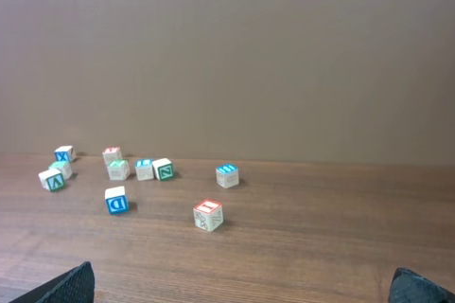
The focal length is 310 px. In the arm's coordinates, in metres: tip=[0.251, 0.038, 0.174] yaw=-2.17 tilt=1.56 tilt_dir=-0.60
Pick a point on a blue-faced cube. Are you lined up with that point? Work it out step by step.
Blue-faced cube: at (117, 204)
Going straight down, the gripper lands: below the picture
Error right in the picture ≈ -0.208 m
Error up in the picture ≈ 0.341 m
Picture right, in the arm's axes = (cos(yaw), sin(yaw)) = (cos(-2.17), sin(-2.17)) = (-0.564, -0.826)
Picture up, in the arm's axes = (-sin(yaw), cos(yaw)) = (0.826, -0.564)
Move = error right × picture right + error up × picture up = -0.208 × (-0.564, -0.826) + 0.341 × (0.826, -0.564) = (0.399, -0.021) m
Goal = tip + move = (0.251, 0.038) + (0.399, -0.021) = (0.650, 0.017) m
Distance to move = √(0.399² + (-0.021)²) = 0.400 m
Lined up (within 0.02 m)? 0.400 ≥ 0.02, so no
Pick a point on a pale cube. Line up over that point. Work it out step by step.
Pale cube: at (208, 209)
Going straight down, the gripper lands: below the picture
Error right in the picture ≈ -0.057 m
Error up in the picture ≈ 0.292 m
Picture right, in the arm's axes = (cos(yaw), sin(yaw)) = (cos(-2.17), sin(-2.17)) = (-0.564, -0.826)
Picture up, in the arm's axes = (-sin(yaw), cos(yaw)) = (0.826, -0.564)
Move = error right × picture right + error up × picture up = -0.057 × (-0.564, -0.826) + 0.292 × (0.826, -0.564) = (0.273, -0.118) m
Goal = tip + move = (0.251, 0.038) + (0.273, -0.118) = (0.524, -0.080) m
Distance to move = √(0.273² + (-0.118)²) = 0.297 m
Lined up before moving (within 0.02 m)? 0.297 ≥ 0.02, so no
